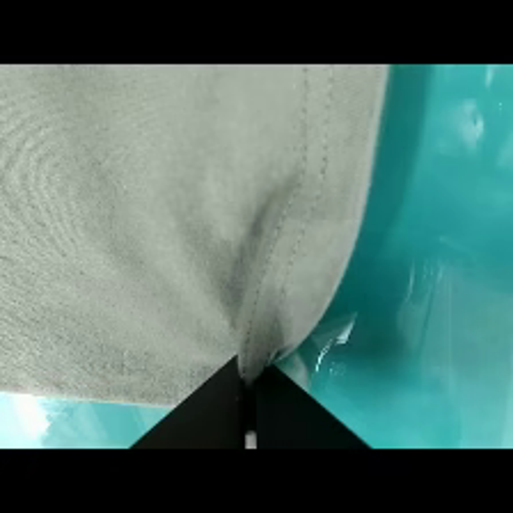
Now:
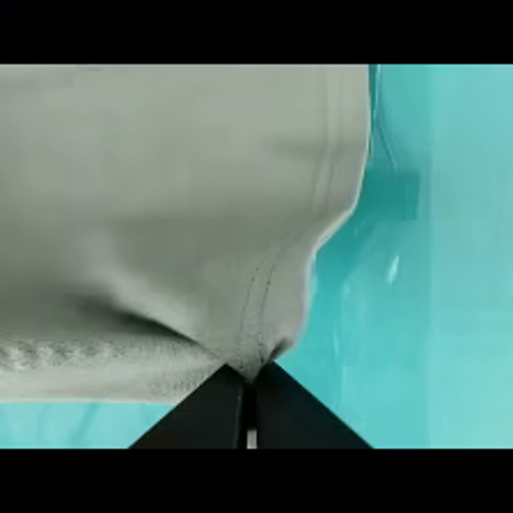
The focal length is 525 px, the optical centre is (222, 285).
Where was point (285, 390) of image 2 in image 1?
on the gripper
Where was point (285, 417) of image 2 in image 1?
on the gripper
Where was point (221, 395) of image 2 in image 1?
on the gripper
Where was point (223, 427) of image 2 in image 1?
on the gripper
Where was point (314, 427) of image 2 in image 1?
on the gripper
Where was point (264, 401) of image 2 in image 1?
on the gripper
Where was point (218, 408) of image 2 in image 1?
on the gripper
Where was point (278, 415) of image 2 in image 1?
on the gripper
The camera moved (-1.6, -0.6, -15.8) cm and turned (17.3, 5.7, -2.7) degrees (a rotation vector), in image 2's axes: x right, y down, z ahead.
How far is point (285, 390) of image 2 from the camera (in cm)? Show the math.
Same point in image 1: it moves with the camera, so can't triangulate
Depth ≈ 13.6 cm
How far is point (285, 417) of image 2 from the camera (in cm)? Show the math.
Same point in image 1: it moves with the camera, so can't triangulate
Depth ≈ 12.0 cm
